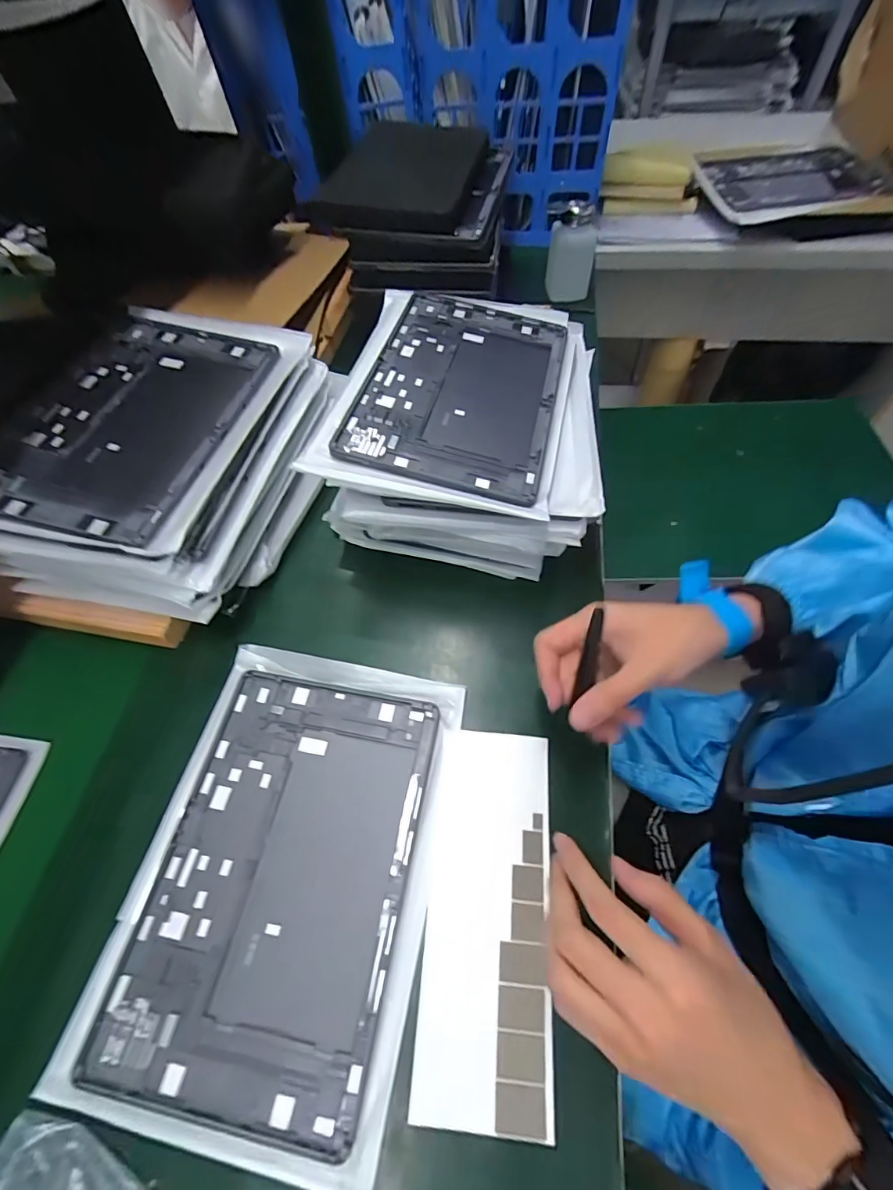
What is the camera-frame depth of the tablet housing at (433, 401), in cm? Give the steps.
Edge pixels: (332, 438), (539, 488)
Actual size across the line of sight ≈ 19.7 cm
Size in pixels = sqrt((539 - 332)^2 + (488 - 438)^2) = 213 px
Focal length ≈ 470 px
Depth = focal length * actual size / size in pixels = 470 * 19.7 / 213 = 43.5 cm
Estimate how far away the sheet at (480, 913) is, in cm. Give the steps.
Edge pixels: (480, 731), (480, 1135)
Actual size across the line of sight ≈ 27.0 cm
Size in pixels = 1135 - 731 = 404 px
Depth = focal length * actual size / size in pixels = 470 * 27.0 / 404 = 31.4 cm
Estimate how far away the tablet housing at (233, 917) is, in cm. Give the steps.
Edge pixels: (305, 680), (212, 1124)
Actual size across the line of sight ≈ 31.2 cm
Size in pixels = sqrt((305 - 212)^2 + (1124 - 680)^2) = 454 px
Depth = focal length * actual size / size in pixels = 470 * 31.2 / 454 = 32.3 cm
